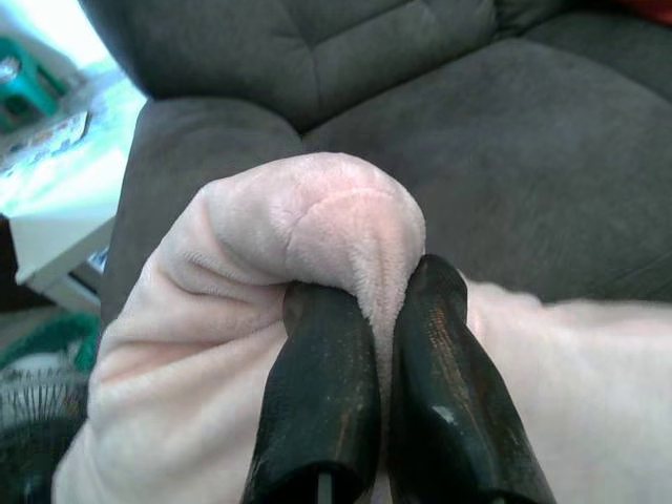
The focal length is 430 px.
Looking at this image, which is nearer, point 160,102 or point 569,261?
point 569,261

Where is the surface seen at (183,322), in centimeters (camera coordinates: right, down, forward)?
(-4.2, 2.1, 11.6)

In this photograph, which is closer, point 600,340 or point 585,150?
point 600,340

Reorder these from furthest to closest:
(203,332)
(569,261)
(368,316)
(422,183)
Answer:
(422,183) > (569,261) > (203,332) > (368,316)

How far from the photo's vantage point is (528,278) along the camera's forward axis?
47.7cm

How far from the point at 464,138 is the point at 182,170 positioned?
389 millimetres

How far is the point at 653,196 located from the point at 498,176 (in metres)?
0.173

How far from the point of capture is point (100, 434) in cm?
11.6

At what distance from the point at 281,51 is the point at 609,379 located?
72.3 cm

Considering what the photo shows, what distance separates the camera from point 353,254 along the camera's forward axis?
0.071 m

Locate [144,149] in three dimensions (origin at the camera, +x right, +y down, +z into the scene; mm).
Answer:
(-295, -148, 646)

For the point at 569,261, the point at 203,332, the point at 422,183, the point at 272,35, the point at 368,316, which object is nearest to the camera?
the point at 368,316

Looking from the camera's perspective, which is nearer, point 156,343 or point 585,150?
point 156,343

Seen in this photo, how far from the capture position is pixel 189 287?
0.373ft

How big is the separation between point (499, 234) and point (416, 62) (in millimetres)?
437

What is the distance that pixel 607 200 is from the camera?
494 millimetres

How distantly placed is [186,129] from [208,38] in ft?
0.528

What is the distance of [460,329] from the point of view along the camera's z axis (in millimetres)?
64

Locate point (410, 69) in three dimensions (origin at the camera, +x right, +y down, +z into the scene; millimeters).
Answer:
(134, -329, 788)

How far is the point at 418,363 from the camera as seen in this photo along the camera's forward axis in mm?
60

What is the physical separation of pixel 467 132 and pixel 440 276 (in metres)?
0.580

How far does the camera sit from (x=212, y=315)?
0.375 feet

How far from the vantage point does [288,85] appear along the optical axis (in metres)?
0.740
